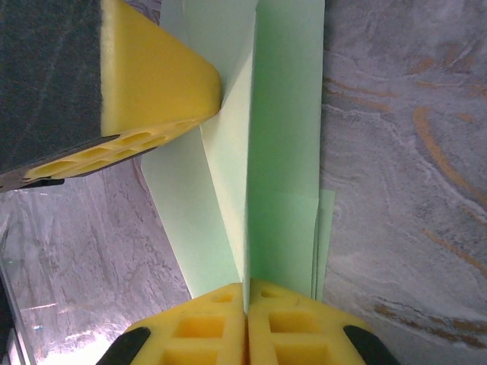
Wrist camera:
Lining up the fingers on the green paper at pixel x=283, y=188 means moving them 11 millimeters to the right and 29 millimeters up.
The distance from the camera to the green paper at pixel x=283, y=188 is 96 millimeters.
